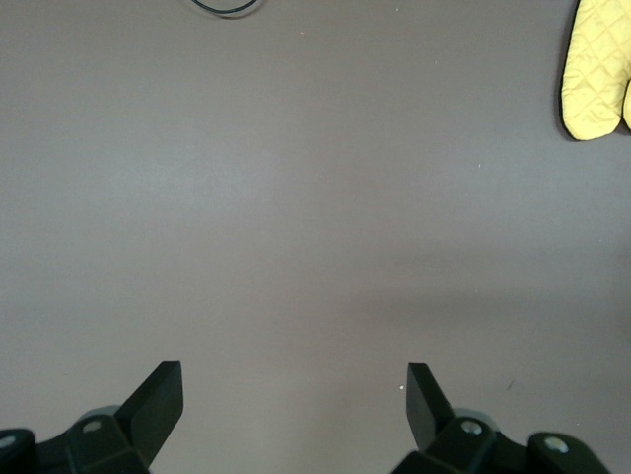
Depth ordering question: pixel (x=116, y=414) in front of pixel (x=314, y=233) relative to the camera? yep
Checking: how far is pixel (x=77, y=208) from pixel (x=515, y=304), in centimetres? 75.2
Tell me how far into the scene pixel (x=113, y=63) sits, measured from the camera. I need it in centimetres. 61.3
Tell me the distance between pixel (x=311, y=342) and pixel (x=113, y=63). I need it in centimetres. 55.9
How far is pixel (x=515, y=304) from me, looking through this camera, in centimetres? 64.3
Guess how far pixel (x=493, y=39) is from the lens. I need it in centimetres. 61.0
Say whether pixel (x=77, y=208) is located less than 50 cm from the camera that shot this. nope
